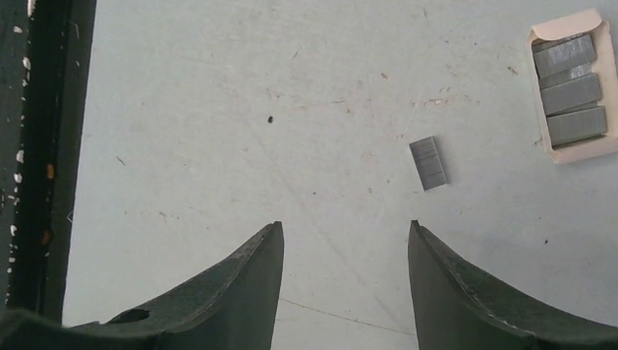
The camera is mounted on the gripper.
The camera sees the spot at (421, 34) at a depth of 206 millimetres.
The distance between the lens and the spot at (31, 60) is 249 millimetres.
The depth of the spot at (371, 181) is 223 millimetres.
